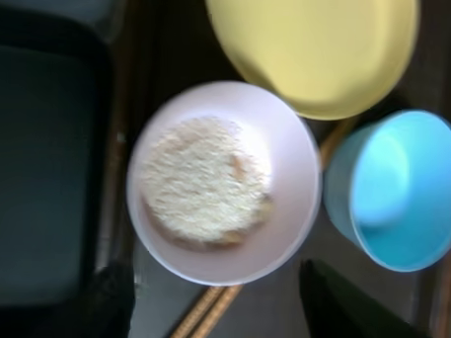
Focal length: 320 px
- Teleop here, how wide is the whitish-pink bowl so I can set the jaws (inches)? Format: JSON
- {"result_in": 5}
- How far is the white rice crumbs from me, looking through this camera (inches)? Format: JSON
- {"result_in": 9}
